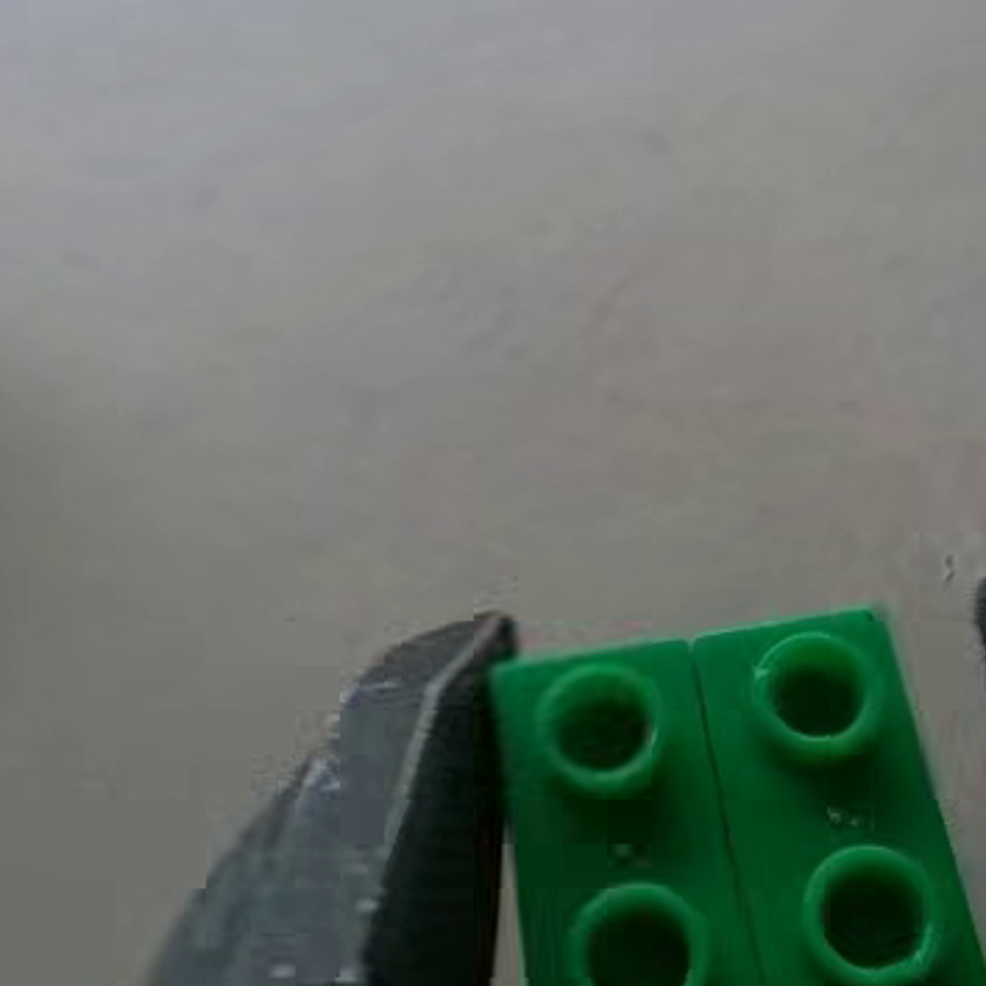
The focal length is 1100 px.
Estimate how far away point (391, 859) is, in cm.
6.6
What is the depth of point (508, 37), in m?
0.159
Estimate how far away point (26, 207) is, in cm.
14.5
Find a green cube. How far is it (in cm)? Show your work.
Location: (636, 937)
Edges: (518, 887), (730, 858)
Span in pixels = √((730 - 518)² + (887 - 858)²) = 214 px
Real span ≈ 1.6 cm
Distance = focal length × real span / span in pixels = 1100 × 1.6 / 214 = 8.2 cm
